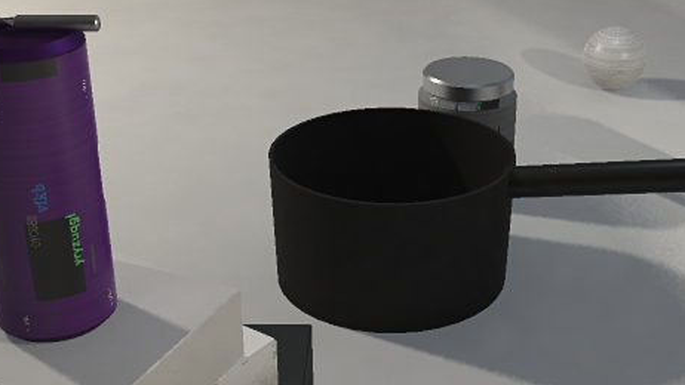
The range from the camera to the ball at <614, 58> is 1072 mm.
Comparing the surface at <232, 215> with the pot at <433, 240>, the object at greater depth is the surface at <232, 215>.
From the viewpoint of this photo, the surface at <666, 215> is 846 mm away.
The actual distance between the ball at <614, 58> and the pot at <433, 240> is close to 489 mm.
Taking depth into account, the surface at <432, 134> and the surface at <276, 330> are 260 mm apart.
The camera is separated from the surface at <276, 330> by 601 mm.
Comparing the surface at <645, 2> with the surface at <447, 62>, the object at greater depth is the surface at <645, 2>.
